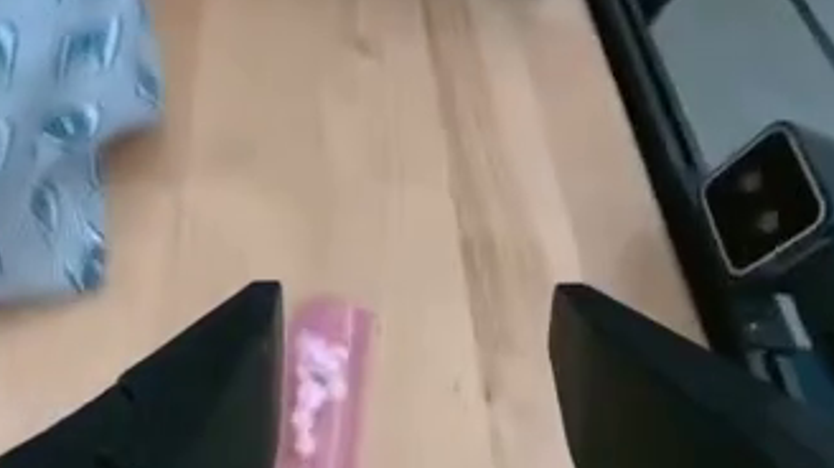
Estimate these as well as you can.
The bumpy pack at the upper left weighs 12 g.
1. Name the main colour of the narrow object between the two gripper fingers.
It is pink.
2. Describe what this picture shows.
A blurry view of a wooden surface with a silvery blister pack at the upper left, a pink object with white markings between two dark gripper fingers, and black equipment along the right side.
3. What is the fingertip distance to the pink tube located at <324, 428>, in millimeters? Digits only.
95
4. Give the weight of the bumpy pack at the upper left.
12 g
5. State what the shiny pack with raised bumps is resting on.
On a wooden surface
